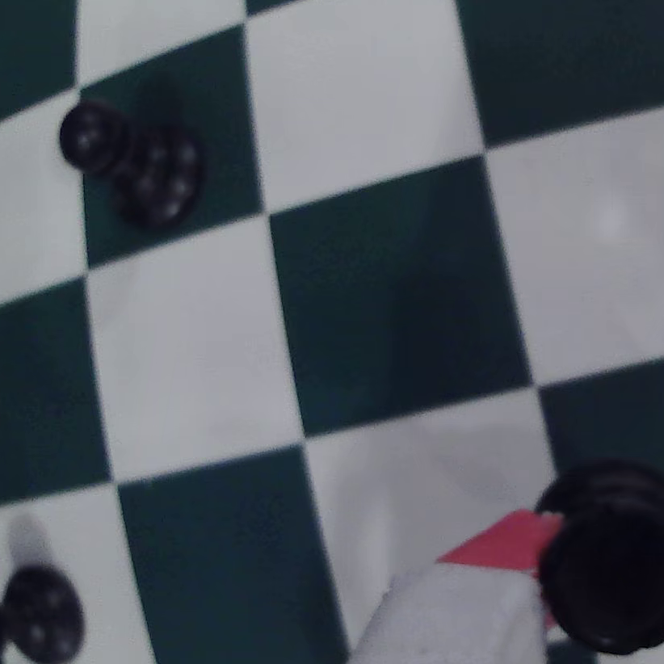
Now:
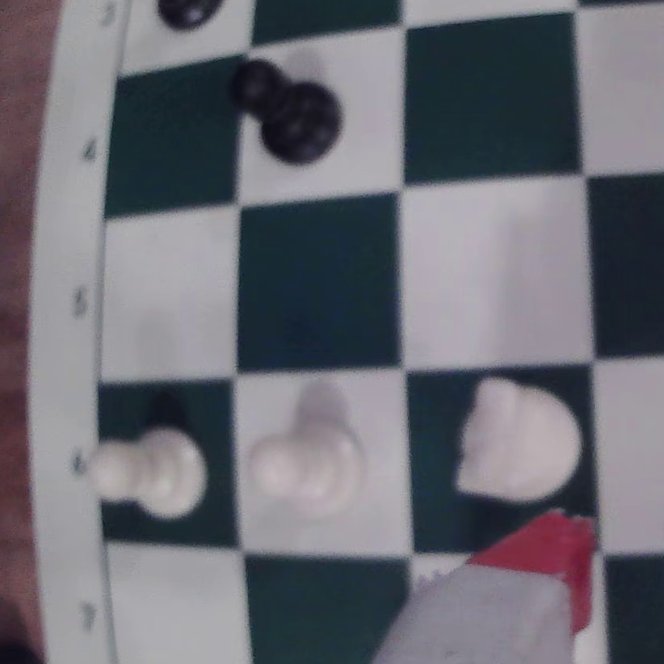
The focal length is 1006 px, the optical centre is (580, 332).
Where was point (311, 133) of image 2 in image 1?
[48, 641]
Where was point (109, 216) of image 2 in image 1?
out of view
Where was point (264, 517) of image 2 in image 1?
out of view
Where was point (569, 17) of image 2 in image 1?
[293, 456]
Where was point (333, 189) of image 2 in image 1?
out of view
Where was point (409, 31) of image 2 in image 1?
[118, 492]
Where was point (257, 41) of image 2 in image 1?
out of view
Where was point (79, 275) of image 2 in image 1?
out of view
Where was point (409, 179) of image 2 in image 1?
out of view
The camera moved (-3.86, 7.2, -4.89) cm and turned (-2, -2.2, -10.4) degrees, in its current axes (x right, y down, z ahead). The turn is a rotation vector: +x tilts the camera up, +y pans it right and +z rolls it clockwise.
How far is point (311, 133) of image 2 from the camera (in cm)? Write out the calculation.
Same point in image 1: (48, 641)
Lens distortion: too large to triangulate
Estimated depth ≈ 19.4 cm
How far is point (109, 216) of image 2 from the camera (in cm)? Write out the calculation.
Same point in image 1: out of view, so can't triangulate
Estimated depth ≈ 20.4 cm
